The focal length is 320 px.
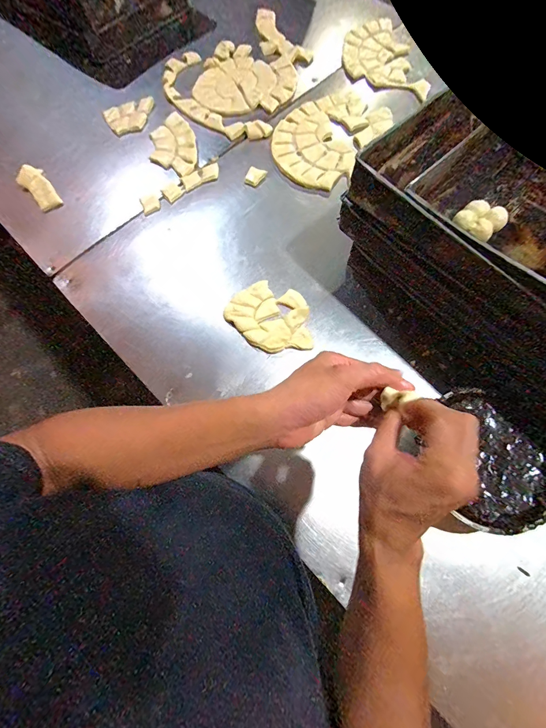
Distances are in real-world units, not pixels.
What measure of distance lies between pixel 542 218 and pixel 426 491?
50.8 centimetres

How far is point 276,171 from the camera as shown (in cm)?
73.4

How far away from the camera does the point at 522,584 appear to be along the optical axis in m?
0.482

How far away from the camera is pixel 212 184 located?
74.9 cm

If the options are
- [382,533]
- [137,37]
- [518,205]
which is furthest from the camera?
[137,37]

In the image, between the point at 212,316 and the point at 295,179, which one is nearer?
the point at 212,316

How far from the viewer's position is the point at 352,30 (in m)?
0.905

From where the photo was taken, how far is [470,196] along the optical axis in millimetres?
519

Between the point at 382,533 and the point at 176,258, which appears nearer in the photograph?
the point at 382,533

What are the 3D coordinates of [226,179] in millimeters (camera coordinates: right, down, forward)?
(-108, -429, 748)

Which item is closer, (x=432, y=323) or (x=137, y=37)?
(x=432, y=323)

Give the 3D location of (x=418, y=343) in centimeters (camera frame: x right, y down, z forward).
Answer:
(26.6, -3.7, 58.8)

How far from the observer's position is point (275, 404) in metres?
0.267

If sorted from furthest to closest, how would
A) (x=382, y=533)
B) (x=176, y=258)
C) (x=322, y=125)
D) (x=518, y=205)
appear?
(x=322, y=125) > (x=176, y=258) > (x=518, y=205) > (x=382, y=533)

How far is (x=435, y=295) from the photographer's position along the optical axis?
566 millimetres

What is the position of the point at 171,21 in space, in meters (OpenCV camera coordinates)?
(-0.309, -1.040, 0.980)

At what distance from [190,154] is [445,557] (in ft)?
3.181

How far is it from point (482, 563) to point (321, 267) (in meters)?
0.580

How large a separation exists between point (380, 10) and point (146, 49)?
712 mm

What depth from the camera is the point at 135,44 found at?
0.973 meters

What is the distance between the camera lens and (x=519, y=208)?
0.508 m

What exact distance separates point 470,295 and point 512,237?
3.81 inches

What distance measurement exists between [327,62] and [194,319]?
0.827 meters
